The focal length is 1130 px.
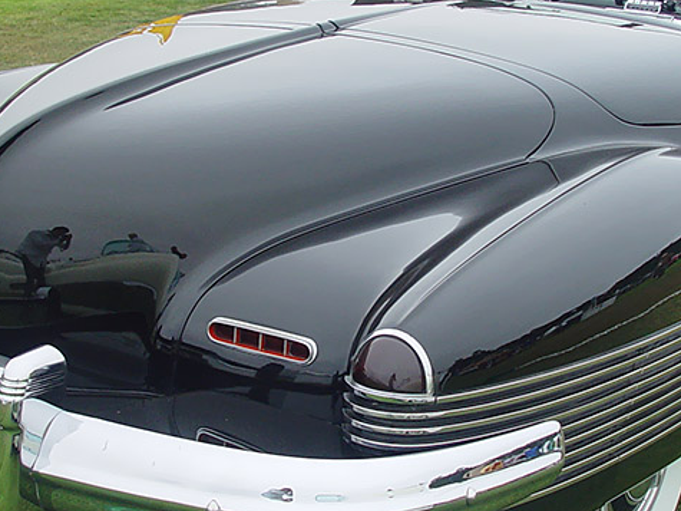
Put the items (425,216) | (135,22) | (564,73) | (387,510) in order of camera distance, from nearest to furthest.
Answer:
1. (387,510)
2. (425,216)
3. (564,73)
4. (135,22)

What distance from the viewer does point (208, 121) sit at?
2.14 metres

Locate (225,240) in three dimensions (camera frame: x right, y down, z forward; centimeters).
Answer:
(-20, -3, 195)

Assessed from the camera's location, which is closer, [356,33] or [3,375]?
[3,375]

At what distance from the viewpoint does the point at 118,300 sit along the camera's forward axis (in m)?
1.99

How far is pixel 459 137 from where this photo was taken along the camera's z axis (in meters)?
2.20

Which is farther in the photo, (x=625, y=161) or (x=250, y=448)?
(x=625, y=161)

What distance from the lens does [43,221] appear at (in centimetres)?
205

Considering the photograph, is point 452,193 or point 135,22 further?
point 135,22

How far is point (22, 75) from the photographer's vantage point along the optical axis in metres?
3.14

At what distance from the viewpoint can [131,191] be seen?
6.65 feet

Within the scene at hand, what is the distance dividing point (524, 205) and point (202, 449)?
2.41 ft

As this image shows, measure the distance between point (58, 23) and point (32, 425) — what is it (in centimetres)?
877

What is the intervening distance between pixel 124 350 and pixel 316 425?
0.39 meters

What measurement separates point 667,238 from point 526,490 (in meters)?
0.58

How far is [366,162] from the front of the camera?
2.10 m

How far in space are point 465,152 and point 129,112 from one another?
0.65 metres

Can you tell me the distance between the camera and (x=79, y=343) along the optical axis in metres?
2.02

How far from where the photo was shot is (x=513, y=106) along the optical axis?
230cm

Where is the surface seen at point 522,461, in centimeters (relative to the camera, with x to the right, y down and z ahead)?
(29, 32, 180)

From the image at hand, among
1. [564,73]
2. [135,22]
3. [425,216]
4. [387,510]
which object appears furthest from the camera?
[135,22]

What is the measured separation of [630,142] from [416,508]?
3.48 feet

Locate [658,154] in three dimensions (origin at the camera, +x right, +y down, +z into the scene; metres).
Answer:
(0.66, -0.21, 2.33)
